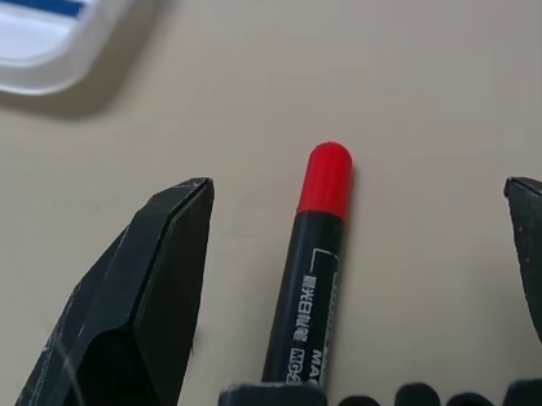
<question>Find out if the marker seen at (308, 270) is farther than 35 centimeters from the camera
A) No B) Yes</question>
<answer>A</answer>
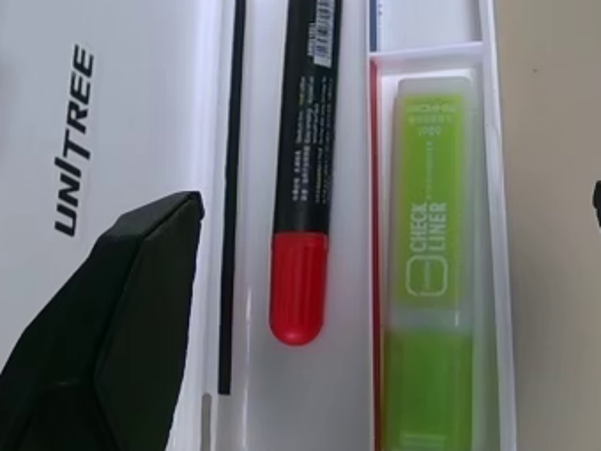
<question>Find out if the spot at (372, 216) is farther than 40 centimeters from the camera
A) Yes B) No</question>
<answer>B</answer>
